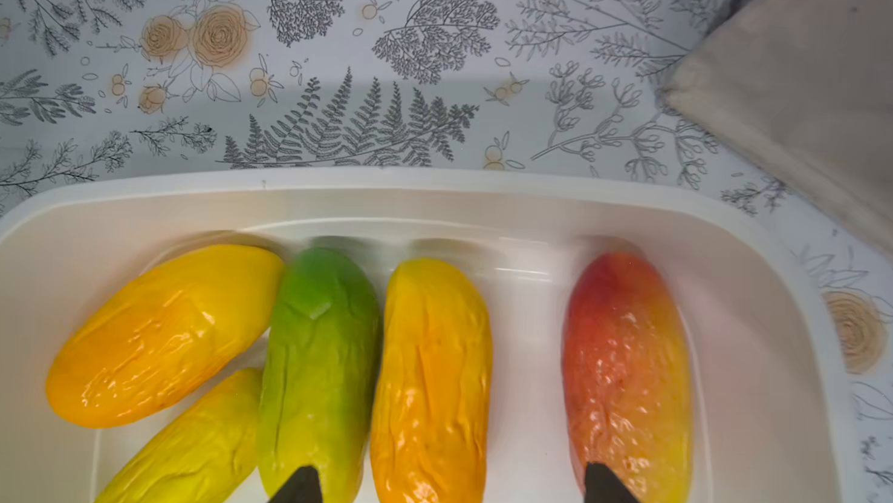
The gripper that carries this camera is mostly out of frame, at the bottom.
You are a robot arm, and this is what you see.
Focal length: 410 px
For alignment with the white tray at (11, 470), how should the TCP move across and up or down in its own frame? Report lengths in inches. Left by 8.3 inches; down by 3.4 inches
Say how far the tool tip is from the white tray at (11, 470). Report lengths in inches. About 9.3 inches
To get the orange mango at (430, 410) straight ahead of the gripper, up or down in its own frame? Down
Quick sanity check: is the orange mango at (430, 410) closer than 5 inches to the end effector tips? Yes
